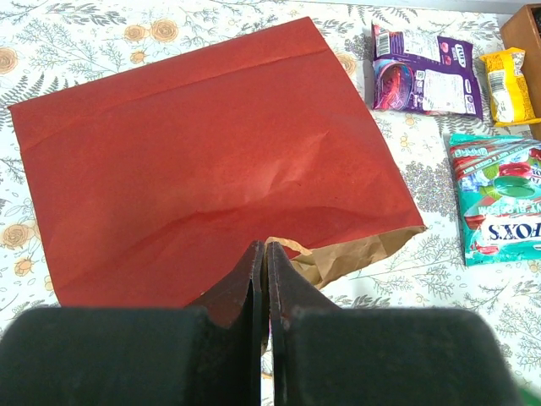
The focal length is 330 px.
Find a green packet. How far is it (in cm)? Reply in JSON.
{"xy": [496, 169], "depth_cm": 43.5}
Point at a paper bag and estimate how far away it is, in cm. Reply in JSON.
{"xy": [172, 162], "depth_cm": 26.9}
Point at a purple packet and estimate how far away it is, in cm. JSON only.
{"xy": [425, 76], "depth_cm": 45.5}
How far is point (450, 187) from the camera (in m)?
0.450
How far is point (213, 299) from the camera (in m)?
0.083
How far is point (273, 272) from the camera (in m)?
0.105
